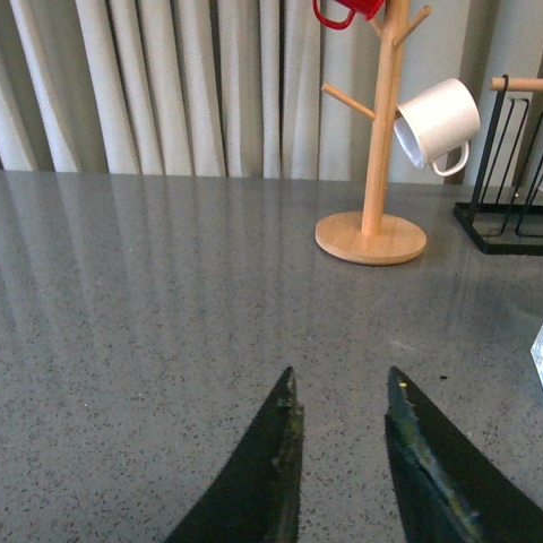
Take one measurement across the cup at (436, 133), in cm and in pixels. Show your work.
Physical size ≈ 8.4 cm
Edges: (403, 150), (477, 113)
Size in pixels = √((477 - 403)² + (150 - 113)²) = 83 px
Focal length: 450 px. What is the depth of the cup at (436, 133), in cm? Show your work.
Distance from the camera = focal length · physical size / size in pixels = 450 · 8.4 / 83 = 45.5 cm
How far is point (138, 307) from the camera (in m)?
0.399
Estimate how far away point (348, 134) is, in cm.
68.9
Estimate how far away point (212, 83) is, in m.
0.656
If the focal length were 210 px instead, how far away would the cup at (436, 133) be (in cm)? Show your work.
Distance from the camera = focal length · physical size / size in pixels = 210 · 8.4 / 83 = 21.3 cm
